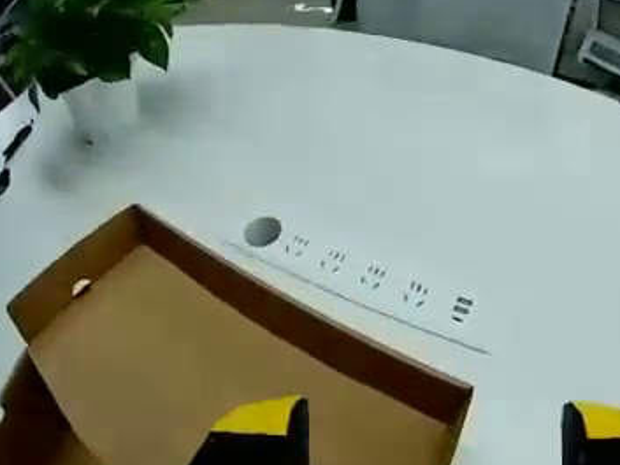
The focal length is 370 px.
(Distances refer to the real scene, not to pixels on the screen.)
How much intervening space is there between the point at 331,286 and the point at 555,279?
0.703 ft

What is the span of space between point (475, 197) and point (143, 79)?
0.788 meters

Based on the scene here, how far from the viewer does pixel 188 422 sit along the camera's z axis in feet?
0.633

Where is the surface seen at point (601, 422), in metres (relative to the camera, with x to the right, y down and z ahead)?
(0.071, 0.051, 0.064)

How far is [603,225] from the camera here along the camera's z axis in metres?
0.319

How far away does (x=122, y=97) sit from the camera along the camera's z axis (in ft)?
2.386

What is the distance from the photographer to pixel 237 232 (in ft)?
1.290

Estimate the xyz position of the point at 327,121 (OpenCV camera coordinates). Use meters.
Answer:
(0.020, -0.156, 0.511)

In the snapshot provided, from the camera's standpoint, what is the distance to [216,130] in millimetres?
541

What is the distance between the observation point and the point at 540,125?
45.5 cm

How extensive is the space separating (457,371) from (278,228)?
22.5 centimetres

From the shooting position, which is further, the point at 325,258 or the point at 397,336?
the point at 325,258

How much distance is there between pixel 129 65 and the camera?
0.494 m

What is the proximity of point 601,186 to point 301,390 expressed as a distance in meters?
0.429

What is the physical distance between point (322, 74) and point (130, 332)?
1.756 ft

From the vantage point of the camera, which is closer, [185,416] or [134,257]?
[185,416]

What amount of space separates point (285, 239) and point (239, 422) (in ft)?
0.942

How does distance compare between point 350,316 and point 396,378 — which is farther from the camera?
point 350,316

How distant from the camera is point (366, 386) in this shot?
0.210m

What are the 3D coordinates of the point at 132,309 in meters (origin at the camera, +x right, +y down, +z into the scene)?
(-0.141, 0.056, 0.258)

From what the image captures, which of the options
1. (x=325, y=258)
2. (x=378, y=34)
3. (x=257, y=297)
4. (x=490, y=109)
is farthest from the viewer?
(x=378, y=34)

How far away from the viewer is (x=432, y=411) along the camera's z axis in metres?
0.188

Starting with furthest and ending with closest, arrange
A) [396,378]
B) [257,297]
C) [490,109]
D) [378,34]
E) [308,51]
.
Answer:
[378,34] → [308,51] → [490,109] → [257,297] → [396,378]
